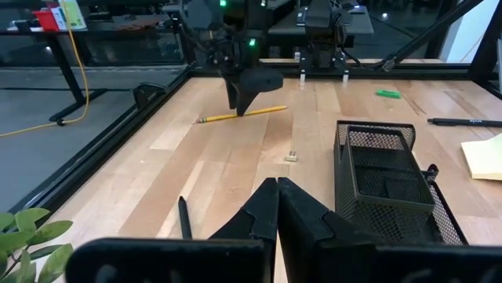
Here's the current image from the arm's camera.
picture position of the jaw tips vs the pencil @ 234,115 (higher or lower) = lower
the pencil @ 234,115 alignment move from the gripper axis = left: 4.9 cm, then down: 6.6 cm
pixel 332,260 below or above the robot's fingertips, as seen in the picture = below
